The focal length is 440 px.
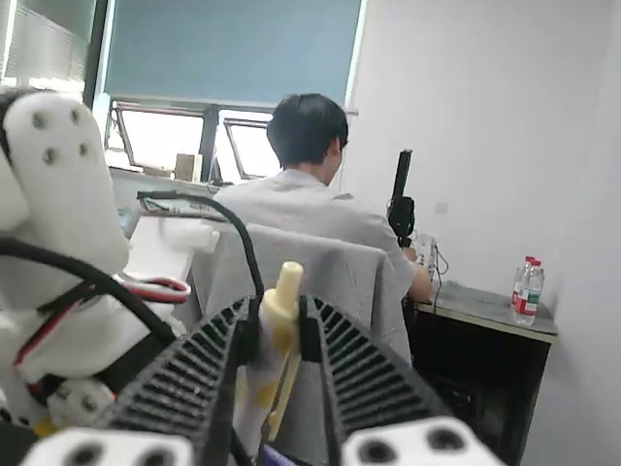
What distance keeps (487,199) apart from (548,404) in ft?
2.359

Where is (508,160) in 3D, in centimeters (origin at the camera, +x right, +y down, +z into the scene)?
(74.7, -25.4, 161.8)

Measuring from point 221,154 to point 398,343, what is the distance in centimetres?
170.3

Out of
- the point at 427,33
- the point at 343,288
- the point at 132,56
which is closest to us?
the point at 343,288

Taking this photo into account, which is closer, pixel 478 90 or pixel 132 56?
pixel 478 90

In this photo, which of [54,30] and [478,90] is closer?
[478,90]

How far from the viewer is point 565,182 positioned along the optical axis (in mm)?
1520

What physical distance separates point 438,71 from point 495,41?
0.221 metres

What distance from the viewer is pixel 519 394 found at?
1386mm

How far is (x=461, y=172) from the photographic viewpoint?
1.695 metres

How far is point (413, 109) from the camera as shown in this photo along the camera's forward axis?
70.10 inches

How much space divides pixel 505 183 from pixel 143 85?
203.1 cm

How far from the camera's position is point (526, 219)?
5.186 feet

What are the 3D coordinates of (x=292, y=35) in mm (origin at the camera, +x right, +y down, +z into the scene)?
(-61, -921, 2088)

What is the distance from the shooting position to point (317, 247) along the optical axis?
58.6 cm

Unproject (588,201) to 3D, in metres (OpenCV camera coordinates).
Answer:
(0.904, -0.091, 1.408)

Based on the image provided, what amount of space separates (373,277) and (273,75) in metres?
1.769

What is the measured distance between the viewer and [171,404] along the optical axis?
8.5cm

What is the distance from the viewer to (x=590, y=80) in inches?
58.60

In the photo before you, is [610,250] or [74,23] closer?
[610,250]

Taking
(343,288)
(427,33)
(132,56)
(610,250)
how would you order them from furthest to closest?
(132,56) > (427,33) > (610,250) > (343,288)

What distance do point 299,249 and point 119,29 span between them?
8.677 feet

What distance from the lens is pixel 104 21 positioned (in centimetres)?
265.7
